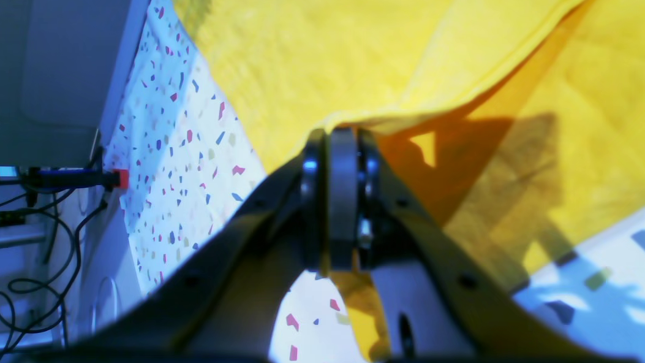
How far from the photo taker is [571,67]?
0.350 ft

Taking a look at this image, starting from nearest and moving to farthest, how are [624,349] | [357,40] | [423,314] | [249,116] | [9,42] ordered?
[423,314], [624,349], [357,40], [249,116], [9,42]

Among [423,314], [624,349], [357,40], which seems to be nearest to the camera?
[423,314]

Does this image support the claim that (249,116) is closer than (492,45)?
No

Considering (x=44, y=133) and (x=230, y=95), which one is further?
(x=44, y=133)

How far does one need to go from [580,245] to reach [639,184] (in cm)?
2.5

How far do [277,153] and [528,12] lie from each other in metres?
0.161

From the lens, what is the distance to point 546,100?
11.2 centimetres

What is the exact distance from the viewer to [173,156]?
36.4 centimetres

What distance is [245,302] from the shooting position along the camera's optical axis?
73 mm

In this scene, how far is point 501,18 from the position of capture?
0.120m

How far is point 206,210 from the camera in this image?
0.307 meters

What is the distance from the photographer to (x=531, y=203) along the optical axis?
116 mm

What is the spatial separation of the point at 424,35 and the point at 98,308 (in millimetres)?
677

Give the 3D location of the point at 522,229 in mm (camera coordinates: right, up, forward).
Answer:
(73, -17, 118)

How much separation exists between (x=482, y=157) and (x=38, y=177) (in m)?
0.563

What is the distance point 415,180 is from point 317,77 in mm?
95

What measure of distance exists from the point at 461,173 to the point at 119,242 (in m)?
0.527

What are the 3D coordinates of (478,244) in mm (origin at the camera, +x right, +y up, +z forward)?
(62, -25, 129)

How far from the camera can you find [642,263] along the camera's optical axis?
0.308 ft

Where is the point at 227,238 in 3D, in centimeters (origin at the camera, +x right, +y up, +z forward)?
(-2.1, -1.3, 7.5)

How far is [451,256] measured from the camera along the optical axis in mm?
69

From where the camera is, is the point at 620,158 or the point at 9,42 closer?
the point at 620,158
